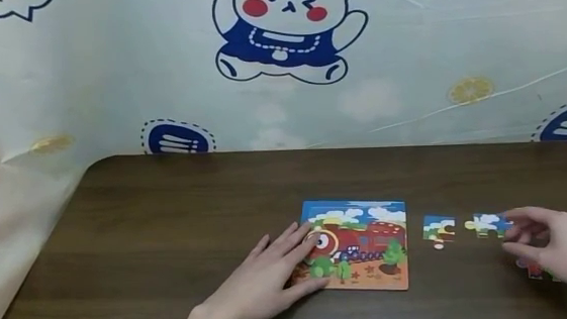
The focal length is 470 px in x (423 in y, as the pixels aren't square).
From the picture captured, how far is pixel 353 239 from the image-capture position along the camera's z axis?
0.651 metres

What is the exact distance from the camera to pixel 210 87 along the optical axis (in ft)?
2.286

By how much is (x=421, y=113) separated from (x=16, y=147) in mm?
591

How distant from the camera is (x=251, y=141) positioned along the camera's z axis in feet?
2.643

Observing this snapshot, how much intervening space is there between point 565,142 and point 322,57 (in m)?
0.448

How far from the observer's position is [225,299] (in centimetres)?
54.2

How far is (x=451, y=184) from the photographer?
0.702 meters

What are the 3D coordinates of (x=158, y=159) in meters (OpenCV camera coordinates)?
(-0.214, -0.001, 0.859)

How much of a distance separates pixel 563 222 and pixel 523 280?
0.123 metres

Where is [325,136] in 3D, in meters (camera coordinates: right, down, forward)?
(0.070, -0.042, 0.775)

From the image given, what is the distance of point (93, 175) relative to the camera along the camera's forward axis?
85.9cm

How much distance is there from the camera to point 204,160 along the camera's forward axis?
84.2 centimetres

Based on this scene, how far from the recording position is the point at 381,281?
0.598m

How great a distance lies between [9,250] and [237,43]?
0.439m

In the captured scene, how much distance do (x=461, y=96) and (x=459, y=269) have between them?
0.873ft

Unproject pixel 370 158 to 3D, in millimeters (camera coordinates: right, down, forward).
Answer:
(148, -2, 787)

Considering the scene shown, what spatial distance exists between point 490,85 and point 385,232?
268 mm

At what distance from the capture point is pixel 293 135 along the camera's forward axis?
2.559 ft
